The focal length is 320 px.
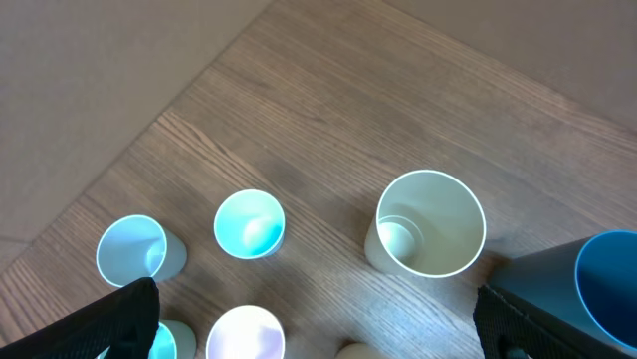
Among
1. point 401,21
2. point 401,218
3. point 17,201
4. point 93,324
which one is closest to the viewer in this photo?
point 93,324

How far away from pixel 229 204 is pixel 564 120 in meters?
0.499

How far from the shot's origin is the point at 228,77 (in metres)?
0.518

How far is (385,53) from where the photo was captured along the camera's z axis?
0.527m

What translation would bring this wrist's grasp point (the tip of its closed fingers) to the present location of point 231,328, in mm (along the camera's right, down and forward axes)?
(-93, 124, 248)

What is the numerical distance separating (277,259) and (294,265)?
24 mm

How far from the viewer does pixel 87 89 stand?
480 mm

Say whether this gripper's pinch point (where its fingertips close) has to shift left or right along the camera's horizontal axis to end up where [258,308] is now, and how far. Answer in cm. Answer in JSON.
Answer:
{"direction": "left", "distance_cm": 6.2}

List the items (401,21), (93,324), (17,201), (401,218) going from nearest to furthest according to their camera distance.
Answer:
1. (93,324)
2. (401,218)
3. (17,201)
4. (401,21)

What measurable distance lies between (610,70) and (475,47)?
0.687 ft

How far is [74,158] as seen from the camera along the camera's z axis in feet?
1.539

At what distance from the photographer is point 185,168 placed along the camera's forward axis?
0.467 metres

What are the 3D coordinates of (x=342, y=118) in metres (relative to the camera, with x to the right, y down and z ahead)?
(0.035, -0.094, 0.489)

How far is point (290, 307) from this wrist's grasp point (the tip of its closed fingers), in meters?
0.334

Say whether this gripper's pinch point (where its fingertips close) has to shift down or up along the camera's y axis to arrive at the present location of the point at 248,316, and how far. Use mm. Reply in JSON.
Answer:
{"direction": "down", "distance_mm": 113}

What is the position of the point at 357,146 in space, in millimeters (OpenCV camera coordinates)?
(56, -50, 474)

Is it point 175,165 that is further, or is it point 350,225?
point 175,165

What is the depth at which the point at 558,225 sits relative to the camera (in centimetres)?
43.0

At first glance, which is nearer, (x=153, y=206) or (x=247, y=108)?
(x=153, y=206)

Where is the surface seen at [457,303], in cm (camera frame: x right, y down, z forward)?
(17.2, 15.3, 40.1)

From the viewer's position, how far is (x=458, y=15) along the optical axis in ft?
1.798

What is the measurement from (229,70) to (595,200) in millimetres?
571

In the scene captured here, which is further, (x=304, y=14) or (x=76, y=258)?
(x=304, y=14)

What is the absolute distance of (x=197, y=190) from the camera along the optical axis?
1.496 feet

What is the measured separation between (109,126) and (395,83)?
44.2 centimetres

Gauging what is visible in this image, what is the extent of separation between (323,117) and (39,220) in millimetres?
427

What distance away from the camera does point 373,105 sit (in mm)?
496
